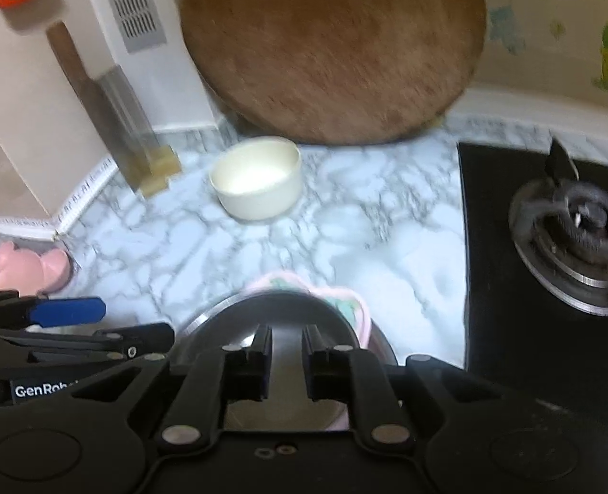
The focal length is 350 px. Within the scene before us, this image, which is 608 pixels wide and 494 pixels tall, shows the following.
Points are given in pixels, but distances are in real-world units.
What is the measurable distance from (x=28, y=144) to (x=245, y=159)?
0.975ft

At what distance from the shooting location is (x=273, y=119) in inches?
19.22

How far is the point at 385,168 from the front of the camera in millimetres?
464

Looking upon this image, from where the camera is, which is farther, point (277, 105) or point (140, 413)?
point (277, 105)

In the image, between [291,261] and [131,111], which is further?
[131,111]

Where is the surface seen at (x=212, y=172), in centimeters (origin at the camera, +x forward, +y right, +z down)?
(42.0, -11.1, -9.1)

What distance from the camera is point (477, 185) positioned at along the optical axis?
410mm

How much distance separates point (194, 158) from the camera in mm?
557

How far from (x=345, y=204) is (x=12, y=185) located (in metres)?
0.45

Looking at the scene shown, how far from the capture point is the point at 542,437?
0.05 meters

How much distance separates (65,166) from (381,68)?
0.44 meters

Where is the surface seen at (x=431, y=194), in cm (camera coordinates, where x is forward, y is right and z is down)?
(41.8, 15.8, -6.5)

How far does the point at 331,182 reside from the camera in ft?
1.51

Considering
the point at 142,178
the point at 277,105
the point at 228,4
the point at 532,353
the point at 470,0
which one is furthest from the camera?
the point at 142,178

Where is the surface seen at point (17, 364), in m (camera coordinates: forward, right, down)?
(0.092, -0.103, 0.043)

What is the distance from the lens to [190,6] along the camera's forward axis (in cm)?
35.7

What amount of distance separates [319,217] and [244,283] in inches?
4.72

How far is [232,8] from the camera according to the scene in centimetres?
35.7

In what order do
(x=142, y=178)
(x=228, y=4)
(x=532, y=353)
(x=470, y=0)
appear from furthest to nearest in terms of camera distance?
(x=142, y=178) → (x=228, y=4) → (x=470, y=0) → (x=532, y=353)

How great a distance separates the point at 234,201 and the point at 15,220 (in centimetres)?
39.4

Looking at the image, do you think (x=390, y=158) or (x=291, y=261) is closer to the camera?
(x=291, y=261)

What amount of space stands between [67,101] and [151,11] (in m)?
0.17

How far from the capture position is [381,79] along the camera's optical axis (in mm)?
408
